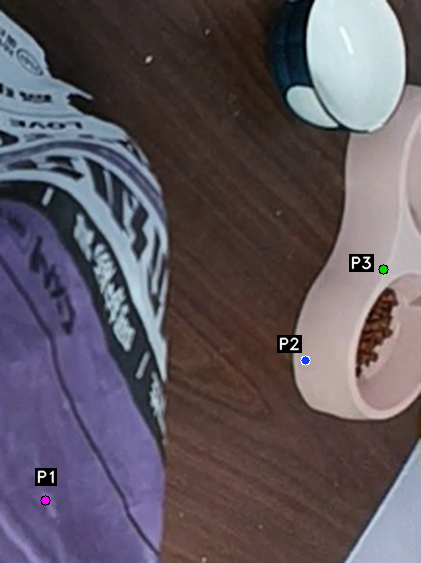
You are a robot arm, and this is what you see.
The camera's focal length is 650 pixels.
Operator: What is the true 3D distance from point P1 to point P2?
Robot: Approximately 45.4 cm.
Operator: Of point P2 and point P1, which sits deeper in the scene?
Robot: Point P2.
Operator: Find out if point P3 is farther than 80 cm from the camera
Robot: No.
